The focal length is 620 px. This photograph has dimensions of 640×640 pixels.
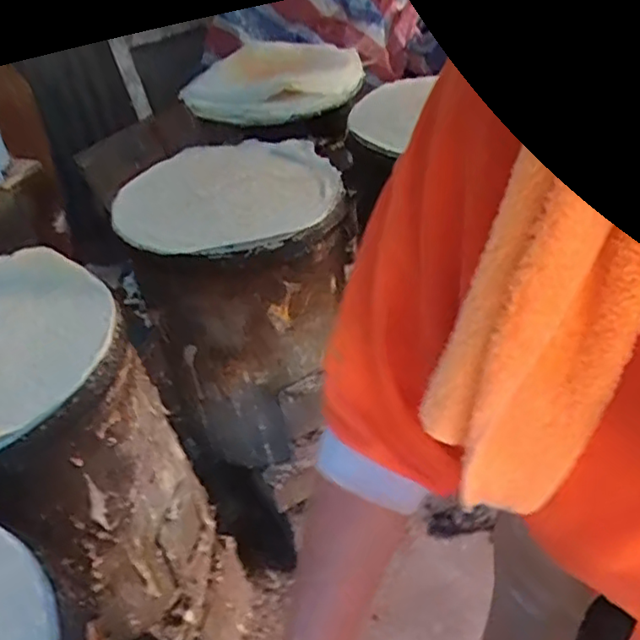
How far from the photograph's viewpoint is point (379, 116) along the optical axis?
1.087 metres

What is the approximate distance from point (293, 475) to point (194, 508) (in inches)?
9.09

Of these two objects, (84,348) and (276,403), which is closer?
(84,348)

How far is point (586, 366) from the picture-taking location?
9.36 inches

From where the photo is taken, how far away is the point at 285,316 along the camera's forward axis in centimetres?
98.2

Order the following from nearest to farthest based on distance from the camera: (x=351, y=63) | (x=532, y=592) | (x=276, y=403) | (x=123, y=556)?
(x=532, y=592)
(x=123, y=556)
(x=276, y=403)
(x=351, y=63)

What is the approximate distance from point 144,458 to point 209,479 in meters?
0.643

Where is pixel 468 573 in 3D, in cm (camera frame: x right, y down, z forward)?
(31.3, 53.5, 130.8)

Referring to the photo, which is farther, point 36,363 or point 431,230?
point 36,363

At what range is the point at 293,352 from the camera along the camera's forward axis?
40.89 inches

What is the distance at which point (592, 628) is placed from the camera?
435mm

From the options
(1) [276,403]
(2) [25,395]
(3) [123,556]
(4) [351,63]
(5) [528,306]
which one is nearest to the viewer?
(5) [528,306]

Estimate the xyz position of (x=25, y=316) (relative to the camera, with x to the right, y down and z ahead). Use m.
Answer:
(-0.387, -0.005, 0.815)

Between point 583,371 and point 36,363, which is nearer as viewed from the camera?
point 583,371

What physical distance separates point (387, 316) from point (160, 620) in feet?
2.882

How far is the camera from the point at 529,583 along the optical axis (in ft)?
1.952

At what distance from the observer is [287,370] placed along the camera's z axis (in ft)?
3.482

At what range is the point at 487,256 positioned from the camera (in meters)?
0.242

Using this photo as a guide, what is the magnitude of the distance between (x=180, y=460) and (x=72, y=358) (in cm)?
26.2

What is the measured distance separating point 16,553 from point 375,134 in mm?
820

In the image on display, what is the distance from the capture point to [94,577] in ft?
2.827

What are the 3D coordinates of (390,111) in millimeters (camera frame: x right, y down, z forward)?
(126, -374, 1110)

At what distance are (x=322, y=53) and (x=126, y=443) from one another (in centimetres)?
92.8
